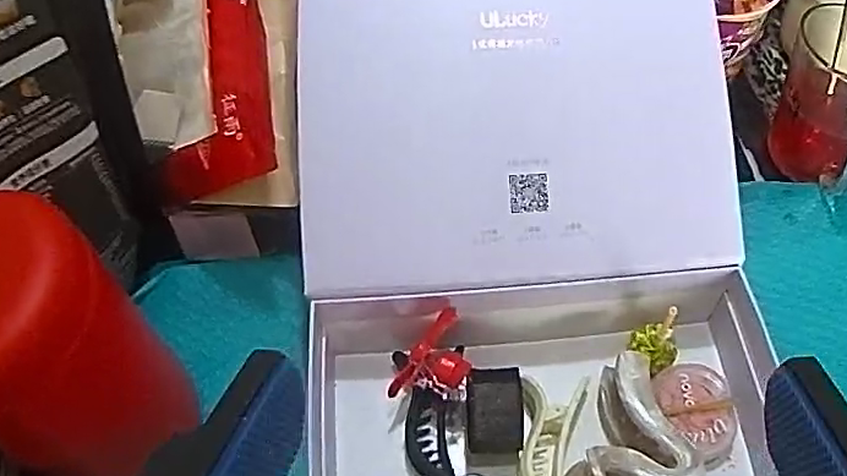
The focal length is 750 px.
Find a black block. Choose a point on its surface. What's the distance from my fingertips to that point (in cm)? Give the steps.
Where the fingertips would meet: at (523, 358), depth: about 13.1 cm
Black block: at (497, 411), depth: about 33.5 cm
Ahead = object depth - fingertip depth = 33.5 - 13.1 = 20.4 cm
Right of the fingertips: about -1.2 cm
Down from the fingertips: about 8.1 cm
Total distance = sqrt(ahead^2 + right^2 + down^2) = sqrt(20.4^2 + (-1.2)^2 + 8.1^2) = 22.0 cm
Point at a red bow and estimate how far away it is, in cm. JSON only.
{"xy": [420, 361], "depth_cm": 34.5}
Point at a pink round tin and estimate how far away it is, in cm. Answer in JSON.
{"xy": [697, 411], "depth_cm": 36.6}
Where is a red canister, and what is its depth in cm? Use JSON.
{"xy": [36, 332], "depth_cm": 22.9}
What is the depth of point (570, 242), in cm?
36.5
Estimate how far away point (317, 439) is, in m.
0.316
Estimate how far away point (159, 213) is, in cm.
38.8
